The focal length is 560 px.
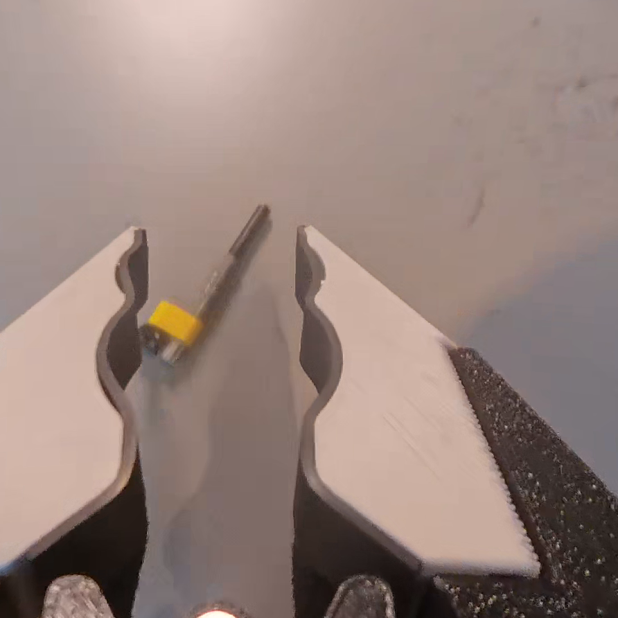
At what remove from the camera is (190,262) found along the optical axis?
18.0cm

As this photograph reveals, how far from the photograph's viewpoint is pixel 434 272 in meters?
0.19

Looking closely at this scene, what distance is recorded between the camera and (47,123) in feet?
0.62

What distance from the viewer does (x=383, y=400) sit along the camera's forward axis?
88 millimetres

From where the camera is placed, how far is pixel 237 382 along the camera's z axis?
6.71 inches

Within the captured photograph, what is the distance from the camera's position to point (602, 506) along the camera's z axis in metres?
0.08

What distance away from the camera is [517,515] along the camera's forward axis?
74 millimetres
